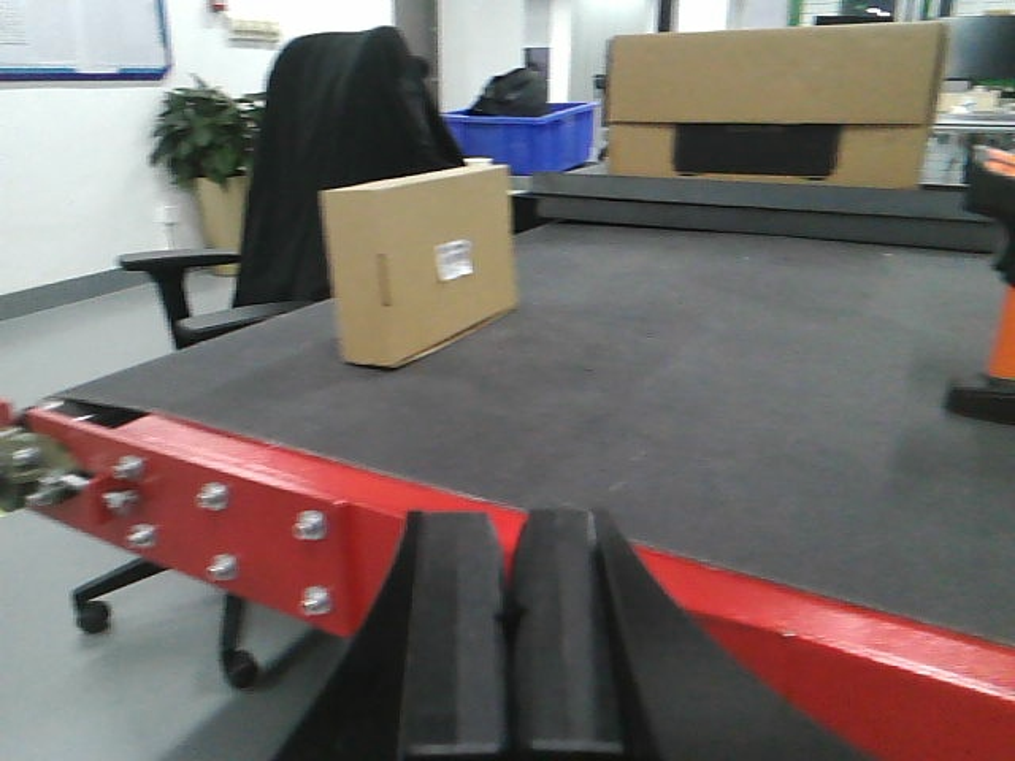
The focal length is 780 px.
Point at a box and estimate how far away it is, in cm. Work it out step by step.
Position in the image: (421, 244)
Edges: (412, 177), (436, 348)
Apparent size = √((436 - 412)² + (348 - 177)²) = 173 px
Actual size ≈ 15.3 cm
Distance = focal length × actual size / apparent size = 780 × 15.3 / 173 = 69.0 cm
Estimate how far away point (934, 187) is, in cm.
109.3
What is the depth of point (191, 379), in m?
0.672
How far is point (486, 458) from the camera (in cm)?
51.6
